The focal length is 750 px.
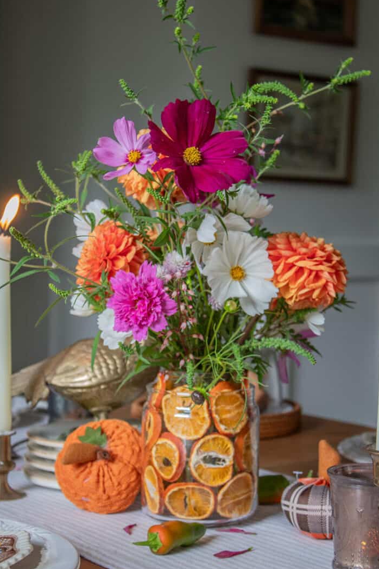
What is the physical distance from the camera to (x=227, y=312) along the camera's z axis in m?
0.78

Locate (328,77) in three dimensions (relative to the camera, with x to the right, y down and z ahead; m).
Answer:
(0.57, -0.85, 3.08)

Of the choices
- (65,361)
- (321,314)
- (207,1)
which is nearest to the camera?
(321,314)

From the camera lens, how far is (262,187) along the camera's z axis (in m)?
3.02

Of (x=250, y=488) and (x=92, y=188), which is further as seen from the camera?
(x=92, y=188)

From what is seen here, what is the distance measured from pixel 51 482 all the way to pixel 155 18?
2.50m

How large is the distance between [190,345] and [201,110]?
0.25m

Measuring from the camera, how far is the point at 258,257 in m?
0.75

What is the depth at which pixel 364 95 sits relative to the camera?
3240mm

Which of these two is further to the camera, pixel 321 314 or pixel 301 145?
pixel 301 145

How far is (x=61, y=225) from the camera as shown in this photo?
129 inches

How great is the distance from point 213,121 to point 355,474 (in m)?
0.36

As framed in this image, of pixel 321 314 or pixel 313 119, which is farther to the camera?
pixel 313 119

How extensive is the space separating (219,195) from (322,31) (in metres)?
2.59

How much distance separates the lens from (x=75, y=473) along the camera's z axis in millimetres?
845

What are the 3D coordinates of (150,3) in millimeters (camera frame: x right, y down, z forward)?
(-161, -1147, 3054)

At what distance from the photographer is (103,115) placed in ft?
10.4

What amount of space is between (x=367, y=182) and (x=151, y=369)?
2.52 meters

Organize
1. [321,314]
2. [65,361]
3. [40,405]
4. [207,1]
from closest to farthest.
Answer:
[321,314]
[65,361]
[40,405]
[207,1]

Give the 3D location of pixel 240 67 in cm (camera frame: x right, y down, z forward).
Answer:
(20, -85, 291)

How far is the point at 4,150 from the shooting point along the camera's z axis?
126 inches

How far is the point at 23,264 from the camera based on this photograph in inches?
28.4

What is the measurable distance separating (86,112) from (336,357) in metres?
1.54
